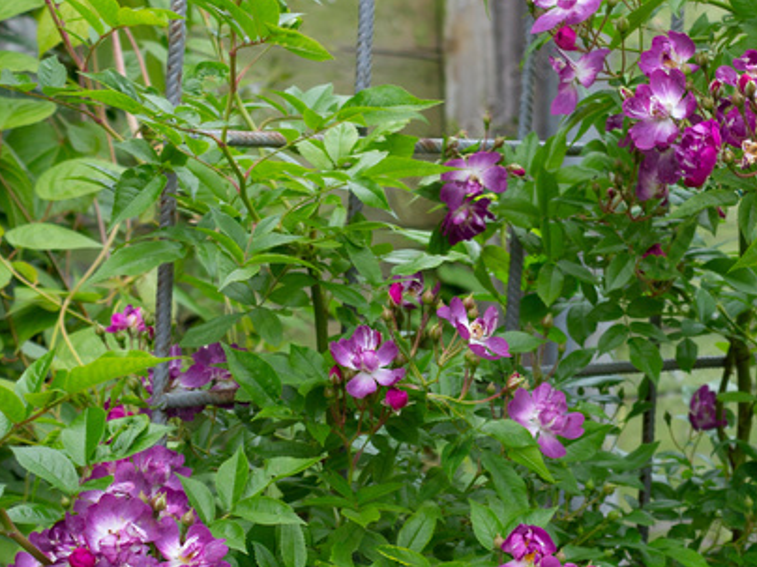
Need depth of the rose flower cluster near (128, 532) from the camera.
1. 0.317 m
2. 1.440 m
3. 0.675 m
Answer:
2. 1.440 m
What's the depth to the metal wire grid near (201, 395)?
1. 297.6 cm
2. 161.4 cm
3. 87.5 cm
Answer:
2. 161.4 cm
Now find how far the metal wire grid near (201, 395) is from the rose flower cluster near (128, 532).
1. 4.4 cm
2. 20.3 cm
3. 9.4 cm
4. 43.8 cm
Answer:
2. 20.3 cm
